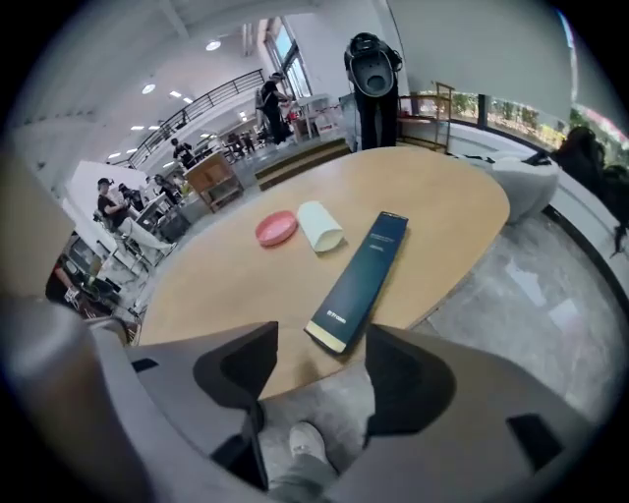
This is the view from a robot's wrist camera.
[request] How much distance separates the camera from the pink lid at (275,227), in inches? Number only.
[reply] 11
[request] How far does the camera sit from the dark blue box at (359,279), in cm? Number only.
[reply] 15
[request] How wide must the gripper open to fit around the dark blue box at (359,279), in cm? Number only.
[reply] 4
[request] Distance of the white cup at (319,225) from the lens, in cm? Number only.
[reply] 20
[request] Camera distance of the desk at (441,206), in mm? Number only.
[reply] 200
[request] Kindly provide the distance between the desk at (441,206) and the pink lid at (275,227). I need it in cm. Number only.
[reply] 30
